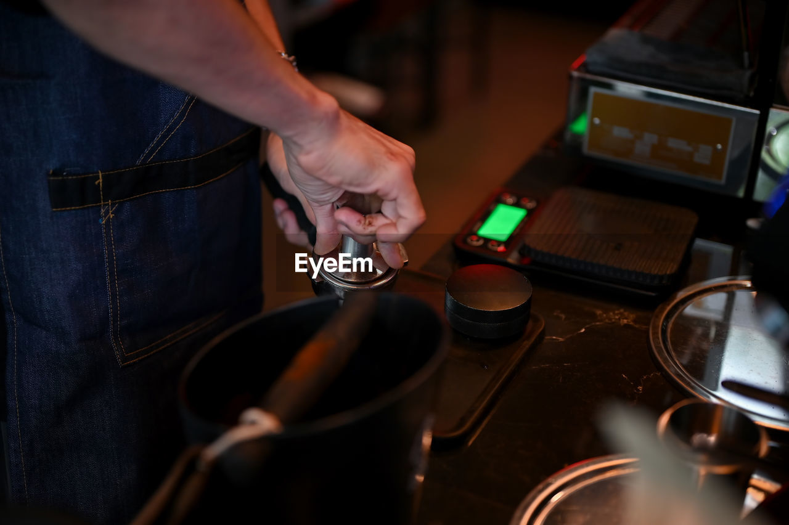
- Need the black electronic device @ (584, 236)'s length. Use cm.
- roughly 16.9 centimeters
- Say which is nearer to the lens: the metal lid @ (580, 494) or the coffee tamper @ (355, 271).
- the metal lid
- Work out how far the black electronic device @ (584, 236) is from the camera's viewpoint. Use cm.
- roughly 83.6 centimeters
